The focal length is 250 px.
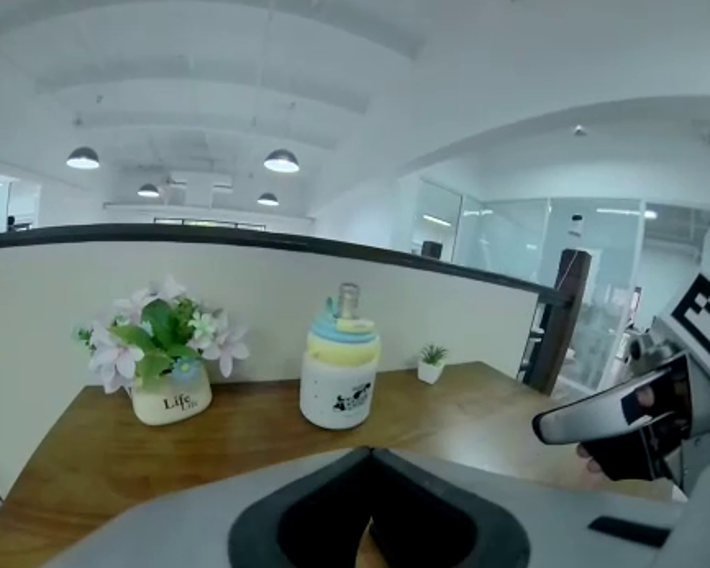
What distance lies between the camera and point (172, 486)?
0.589 ft

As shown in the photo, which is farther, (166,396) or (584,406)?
(166,396)

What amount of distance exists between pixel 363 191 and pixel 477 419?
392.0cm

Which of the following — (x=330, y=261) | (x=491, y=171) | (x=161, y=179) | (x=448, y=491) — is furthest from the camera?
(x=161, y=179)

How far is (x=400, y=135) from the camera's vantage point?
2.859 metres

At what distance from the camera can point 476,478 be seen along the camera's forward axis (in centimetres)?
6.1

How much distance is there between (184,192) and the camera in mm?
4694

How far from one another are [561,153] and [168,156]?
6653mm

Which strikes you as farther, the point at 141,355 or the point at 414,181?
the point at 414,181

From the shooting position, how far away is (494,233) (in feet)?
12.099

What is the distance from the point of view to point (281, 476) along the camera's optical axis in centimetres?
6.4

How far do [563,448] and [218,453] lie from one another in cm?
55.7

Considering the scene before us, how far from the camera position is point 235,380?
42.0cm

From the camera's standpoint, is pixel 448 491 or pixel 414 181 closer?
pixel 448 491

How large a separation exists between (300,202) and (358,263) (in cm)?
563.2

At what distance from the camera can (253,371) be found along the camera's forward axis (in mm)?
434

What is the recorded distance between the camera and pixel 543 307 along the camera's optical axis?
1.056 meters

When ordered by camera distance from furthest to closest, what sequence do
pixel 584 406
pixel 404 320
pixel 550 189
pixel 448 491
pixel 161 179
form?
pixel 161 179, pixel 550 189, pixel 404 320, pixel 584 406, pixel 448 491

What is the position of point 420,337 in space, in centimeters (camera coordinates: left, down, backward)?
(-16.3, 13.0, -58.8)

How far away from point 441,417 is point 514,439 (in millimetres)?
137

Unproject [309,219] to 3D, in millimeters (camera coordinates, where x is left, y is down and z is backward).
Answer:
(1036, -1485, -5606)

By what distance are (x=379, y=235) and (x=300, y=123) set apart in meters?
2.340

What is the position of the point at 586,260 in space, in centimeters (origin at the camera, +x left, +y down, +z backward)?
(-125.6, -18.2, -106.0)
